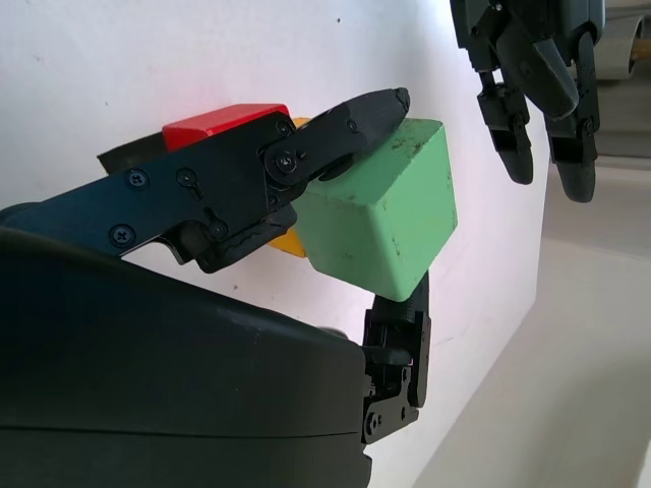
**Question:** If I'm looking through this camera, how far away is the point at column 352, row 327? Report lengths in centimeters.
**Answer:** It's roughly 37.2 cm from the lens.

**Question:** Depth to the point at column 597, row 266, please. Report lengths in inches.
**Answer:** It's 35.1 in away.

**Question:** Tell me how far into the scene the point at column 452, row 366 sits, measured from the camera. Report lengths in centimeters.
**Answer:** Approximately 58.7 cm.

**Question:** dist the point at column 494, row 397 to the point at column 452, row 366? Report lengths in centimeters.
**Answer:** Best guess: 18.8 cm.

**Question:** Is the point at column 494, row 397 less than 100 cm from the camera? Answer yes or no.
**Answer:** yes

